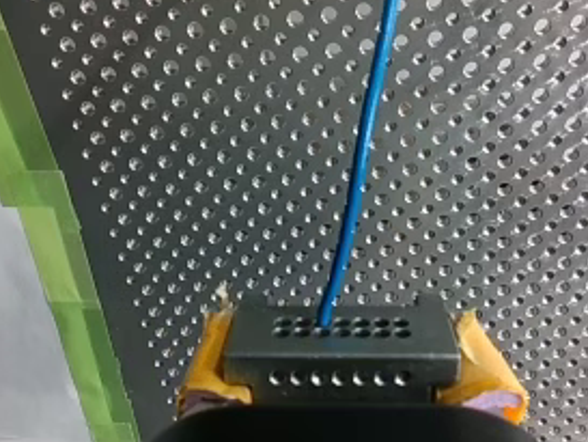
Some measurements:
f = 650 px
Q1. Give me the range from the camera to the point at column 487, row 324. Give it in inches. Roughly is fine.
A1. Around 19 in

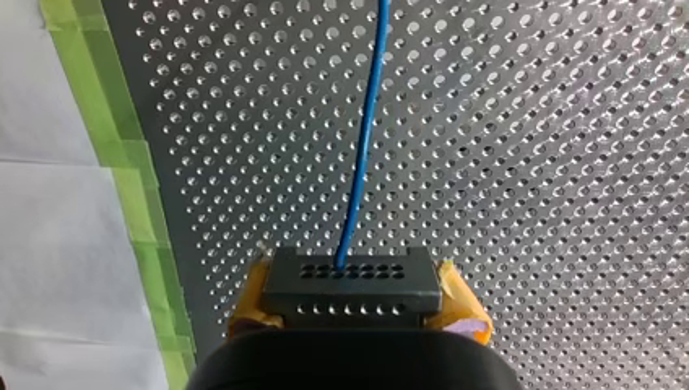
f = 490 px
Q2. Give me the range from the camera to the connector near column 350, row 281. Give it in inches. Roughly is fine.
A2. Around 5 in

